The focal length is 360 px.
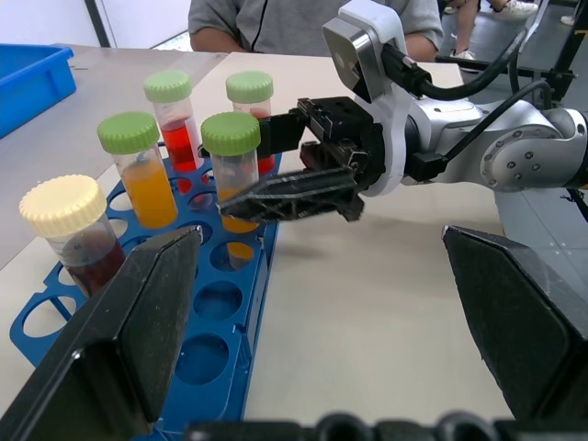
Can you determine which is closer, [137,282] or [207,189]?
[137,282]

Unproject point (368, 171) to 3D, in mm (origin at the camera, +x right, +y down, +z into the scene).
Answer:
(47, -31, 223)

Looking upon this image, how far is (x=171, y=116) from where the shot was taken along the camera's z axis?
269 millimetres

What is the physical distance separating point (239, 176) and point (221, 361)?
10.1 centimetres

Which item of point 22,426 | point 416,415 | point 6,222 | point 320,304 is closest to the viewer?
point 22,426

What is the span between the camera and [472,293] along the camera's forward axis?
87mm

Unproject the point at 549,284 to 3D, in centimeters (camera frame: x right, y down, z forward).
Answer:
(4.8, 1.2, 6.6)

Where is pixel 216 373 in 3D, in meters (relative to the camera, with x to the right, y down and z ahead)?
(-0.039, 0.077, 0.182)

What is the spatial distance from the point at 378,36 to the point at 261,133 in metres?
0.101

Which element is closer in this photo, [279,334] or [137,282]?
[137,282]

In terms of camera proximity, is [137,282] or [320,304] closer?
[137,282]

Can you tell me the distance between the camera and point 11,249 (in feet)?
0.961

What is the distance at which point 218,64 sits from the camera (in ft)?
1.997

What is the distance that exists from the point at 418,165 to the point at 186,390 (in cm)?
18.4

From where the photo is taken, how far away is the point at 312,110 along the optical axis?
0.239m

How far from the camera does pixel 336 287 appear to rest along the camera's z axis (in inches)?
10.19

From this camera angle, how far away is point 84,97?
0.525 m

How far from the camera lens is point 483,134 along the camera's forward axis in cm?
23.1

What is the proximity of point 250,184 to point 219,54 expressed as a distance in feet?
1.734

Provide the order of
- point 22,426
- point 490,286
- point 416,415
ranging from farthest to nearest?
point 416,415, point 490,286, point 22,426

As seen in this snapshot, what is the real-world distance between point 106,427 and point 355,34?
194 mm

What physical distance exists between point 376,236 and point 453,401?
0.437ft

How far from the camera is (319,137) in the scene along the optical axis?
9.32 inches
